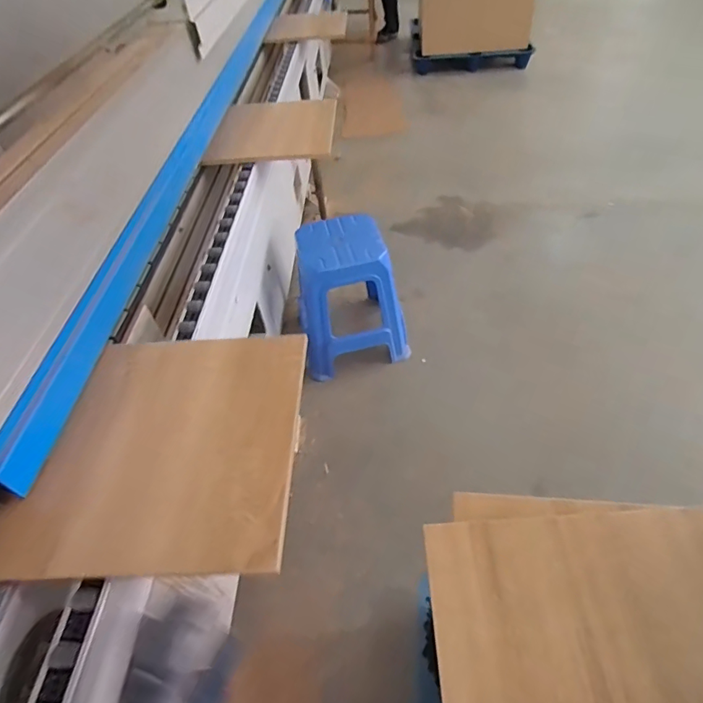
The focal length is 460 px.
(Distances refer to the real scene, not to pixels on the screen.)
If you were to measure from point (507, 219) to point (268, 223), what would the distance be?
119.9 cm

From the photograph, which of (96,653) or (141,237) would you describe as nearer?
(96,653)

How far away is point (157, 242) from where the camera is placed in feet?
2.873

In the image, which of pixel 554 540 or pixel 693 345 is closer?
pixel 554 540

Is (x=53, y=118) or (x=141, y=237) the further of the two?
(x=141, y=237)

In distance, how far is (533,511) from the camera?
24.40 inches

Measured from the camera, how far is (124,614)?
0.489m

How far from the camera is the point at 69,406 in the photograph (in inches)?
24.48

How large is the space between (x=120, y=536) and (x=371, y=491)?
102.6 centimetres

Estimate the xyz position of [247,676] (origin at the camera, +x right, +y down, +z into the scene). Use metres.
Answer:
(-0.240, 0.762, 1.090)

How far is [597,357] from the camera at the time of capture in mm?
1630

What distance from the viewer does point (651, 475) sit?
4.602 feet

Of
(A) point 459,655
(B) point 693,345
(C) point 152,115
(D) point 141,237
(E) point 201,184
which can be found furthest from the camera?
(B) point 693,345

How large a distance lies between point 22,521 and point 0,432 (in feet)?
0.336

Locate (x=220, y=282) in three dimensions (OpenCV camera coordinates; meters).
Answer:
(-0.235, -0.125, 0.844)

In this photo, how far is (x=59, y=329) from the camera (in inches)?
24.46

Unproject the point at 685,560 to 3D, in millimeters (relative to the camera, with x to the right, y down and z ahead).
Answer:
(409, 255, 535)

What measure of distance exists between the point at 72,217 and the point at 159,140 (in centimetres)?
38.1

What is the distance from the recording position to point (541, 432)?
62.58 inches

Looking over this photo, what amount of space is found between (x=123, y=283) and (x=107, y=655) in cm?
52.2

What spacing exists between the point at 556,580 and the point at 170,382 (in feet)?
1.857

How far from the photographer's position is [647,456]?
143.4 centimetres

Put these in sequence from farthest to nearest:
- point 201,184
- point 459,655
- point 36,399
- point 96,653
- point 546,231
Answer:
point 546,231, point 201,184, point 36,399, point 459,655, point 96,653
